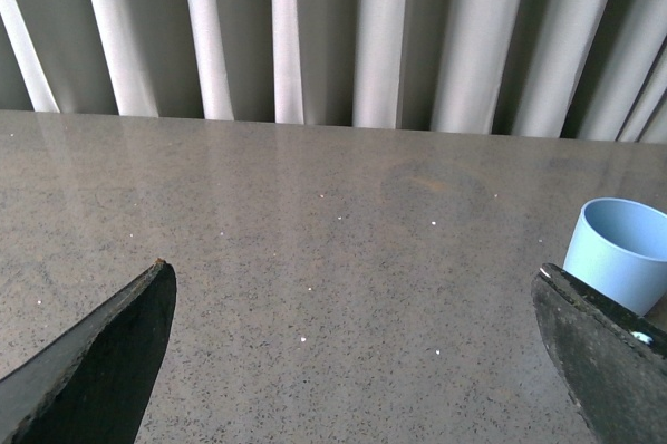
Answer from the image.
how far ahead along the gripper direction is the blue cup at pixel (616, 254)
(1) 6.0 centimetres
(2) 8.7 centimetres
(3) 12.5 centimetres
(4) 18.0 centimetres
4
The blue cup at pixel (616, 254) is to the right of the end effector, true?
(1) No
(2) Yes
2
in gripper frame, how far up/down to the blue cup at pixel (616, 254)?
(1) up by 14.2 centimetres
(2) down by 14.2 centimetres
2
